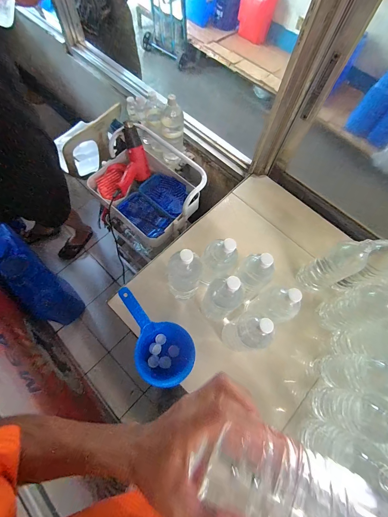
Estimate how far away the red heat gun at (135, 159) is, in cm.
102.0
